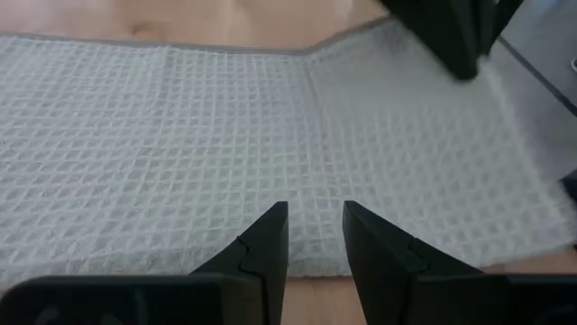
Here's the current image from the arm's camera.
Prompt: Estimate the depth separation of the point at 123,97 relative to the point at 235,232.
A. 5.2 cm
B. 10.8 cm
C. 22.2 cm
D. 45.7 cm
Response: A

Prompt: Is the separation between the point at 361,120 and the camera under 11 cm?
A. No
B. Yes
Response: A

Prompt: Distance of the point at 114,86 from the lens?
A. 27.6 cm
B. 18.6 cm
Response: B

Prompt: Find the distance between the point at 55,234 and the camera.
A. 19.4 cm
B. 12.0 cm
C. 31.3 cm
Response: B

